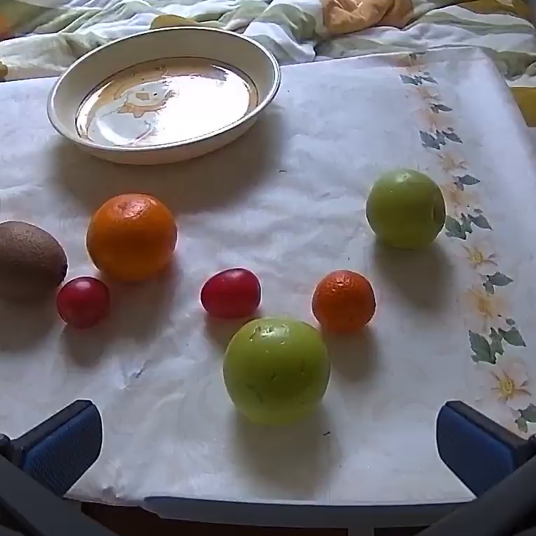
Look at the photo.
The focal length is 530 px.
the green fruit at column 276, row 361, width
2.0 inches

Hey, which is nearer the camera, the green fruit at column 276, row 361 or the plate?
The green fruit

